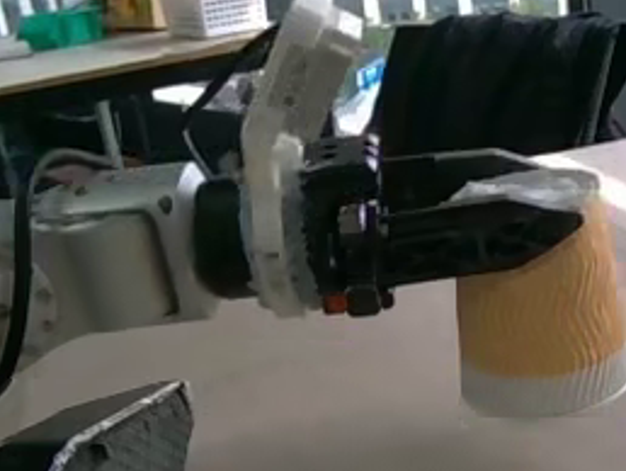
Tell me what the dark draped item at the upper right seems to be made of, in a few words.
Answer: Black fabric
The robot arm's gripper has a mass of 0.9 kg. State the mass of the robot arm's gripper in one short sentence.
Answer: The gripper has a mass of 0.9 kg.
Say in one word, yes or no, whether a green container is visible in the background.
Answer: Yes
Estimate the real-world distance between the raised cup at <544, 319> and the spot at <37, 234>. In cm, please.
Answer: approximately 18.3 cm
How far is the spot at <37, 234> from where the picture was taken in cm?
Answer: approximately 35.4 cm
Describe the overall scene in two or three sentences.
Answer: A pale robot arm reaches in from the left, with its black gripper closed around the rim of a ribbed brown and white cup. Below is a light tabletop, with a dark angular object in the lower left corner. Behind it are a wooden-topped table with a green container and a white box, some black fabric, and windows.
